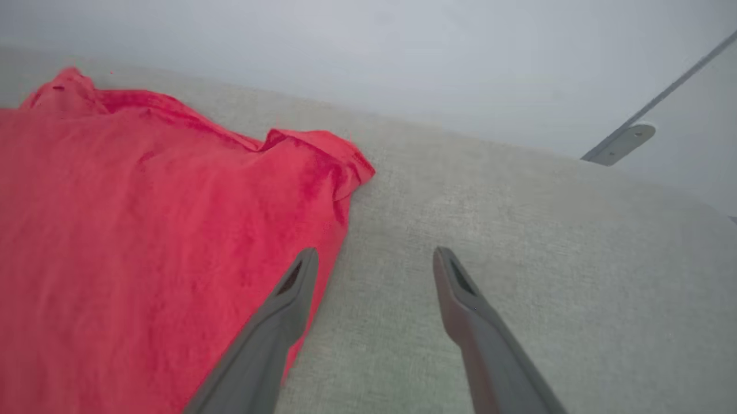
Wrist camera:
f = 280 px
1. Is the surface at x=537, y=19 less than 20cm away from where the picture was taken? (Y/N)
N
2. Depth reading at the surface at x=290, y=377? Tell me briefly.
17.5cm from the camera.
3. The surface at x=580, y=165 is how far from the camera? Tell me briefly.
That's 27.3cm.
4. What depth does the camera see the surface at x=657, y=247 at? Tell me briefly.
It's 24.3cm away.
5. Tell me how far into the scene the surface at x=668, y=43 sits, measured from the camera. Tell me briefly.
Approximately 25.5cm.
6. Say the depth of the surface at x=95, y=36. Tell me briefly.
I'd estimate 40.5cm.
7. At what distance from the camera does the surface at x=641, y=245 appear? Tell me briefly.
24.2cm, roughly.
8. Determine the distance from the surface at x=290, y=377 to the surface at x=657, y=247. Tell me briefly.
About 32.2cm, straight-line.
